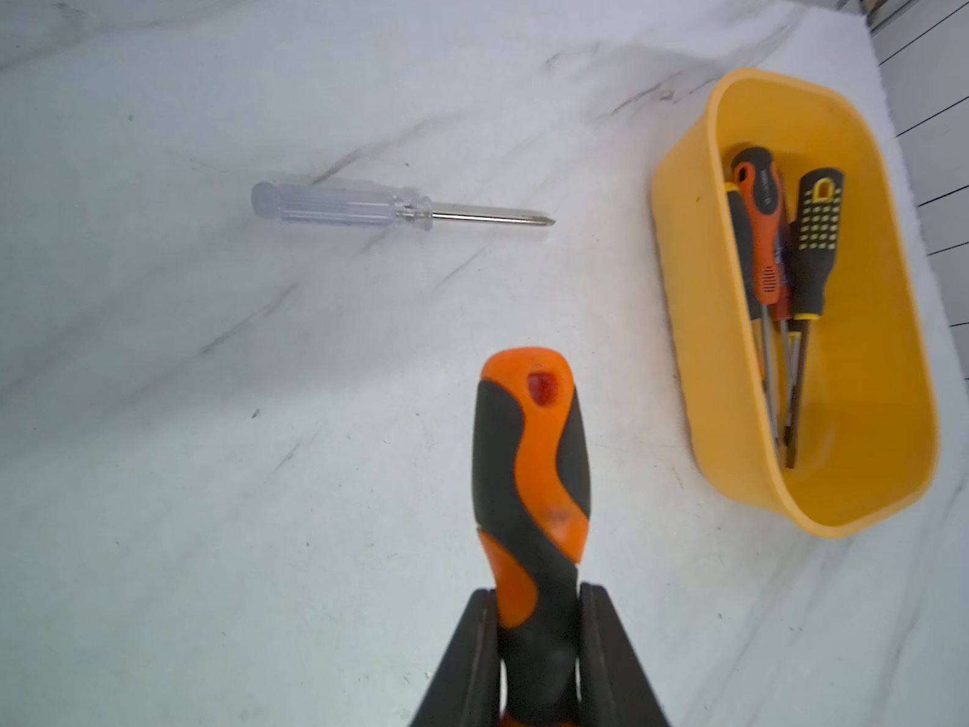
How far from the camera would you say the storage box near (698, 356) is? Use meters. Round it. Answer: Approx. 0.24 meters.
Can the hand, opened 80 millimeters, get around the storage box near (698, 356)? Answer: No.
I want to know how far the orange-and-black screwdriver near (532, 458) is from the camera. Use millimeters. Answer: Approx. 76 millimeters.
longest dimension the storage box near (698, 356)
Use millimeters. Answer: Approx. 233 millimeters.
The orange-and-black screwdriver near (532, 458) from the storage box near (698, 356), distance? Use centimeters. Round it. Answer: Approx. 19 centimeters.
